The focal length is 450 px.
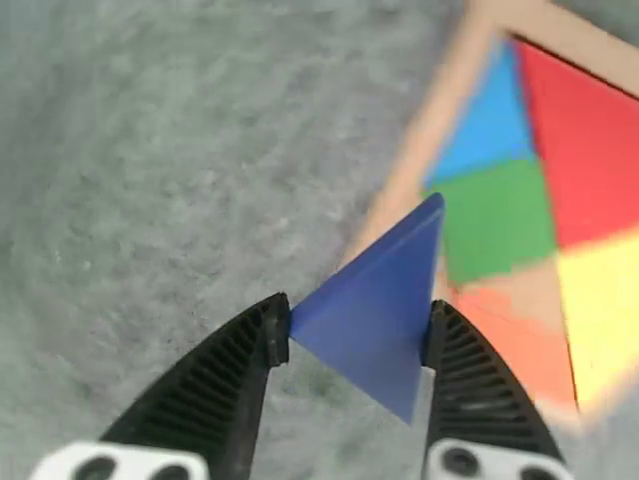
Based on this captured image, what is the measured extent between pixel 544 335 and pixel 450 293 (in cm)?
4.4

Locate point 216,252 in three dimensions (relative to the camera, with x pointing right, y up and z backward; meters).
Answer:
(-0.037, -0.007, -0.172)

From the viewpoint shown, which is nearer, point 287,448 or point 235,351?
point 235,351

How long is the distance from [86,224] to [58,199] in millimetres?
12

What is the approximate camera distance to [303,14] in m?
0.135

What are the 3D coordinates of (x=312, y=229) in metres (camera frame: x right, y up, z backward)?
(-0.001, 0.002, -0.169)

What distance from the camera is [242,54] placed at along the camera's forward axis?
14.0 centimetres

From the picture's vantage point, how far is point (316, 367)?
0.203 m

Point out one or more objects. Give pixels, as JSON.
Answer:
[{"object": "dark blue triangle", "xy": [374, 311]}]

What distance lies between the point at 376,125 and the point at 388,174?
1.8 centimetres

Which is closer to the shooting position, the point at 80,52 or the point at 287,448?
the point at 80,52

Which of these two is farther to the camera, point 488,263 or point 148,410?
point 488,263

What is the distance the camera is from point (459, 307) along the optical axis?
0.173 m

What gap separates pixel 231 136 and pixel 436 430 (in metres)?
0.109

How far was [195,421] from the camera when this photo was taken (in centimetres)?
8.5

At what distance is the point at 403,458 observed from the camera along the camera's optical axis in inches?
9.20

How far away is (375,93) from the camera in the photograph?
0.146 m

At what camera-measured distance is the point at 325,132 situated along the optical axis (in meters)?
0.152
